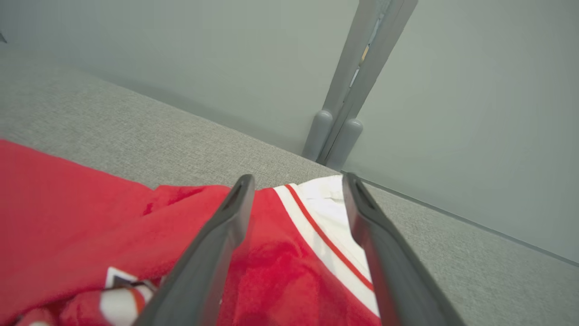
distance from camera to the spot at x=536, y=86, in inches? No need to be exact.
13
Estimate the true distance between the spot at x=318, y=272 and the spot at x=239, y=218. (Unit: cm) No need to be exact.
7
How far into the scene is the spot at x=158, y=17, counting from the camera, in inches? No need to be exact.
16
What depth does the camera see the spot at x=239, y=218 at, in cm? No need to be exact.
8
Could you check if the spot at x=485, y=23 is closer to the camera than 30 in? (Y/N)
Y
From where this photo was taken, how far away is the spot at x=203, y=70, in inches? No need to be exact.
18
